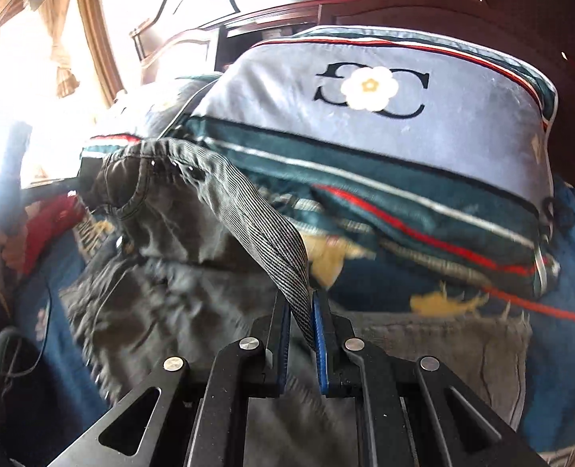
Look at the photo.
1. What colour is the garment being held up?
Dark grey
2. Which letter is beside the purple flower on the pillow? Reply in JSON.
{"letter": "C", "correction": "The flower is white with a yellow centre, not purple."}
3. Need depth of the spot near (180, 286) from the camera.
about 26.8 cm
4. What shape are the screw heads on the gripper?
The screw heads are round.
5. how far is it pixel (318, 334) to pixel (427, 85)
about 34.8 cm
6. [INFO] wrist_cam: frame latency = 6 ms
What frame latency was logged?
The logged frame latency was 6 ms.
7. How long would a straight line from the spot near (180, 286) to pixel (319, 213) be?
about 19.8 cm
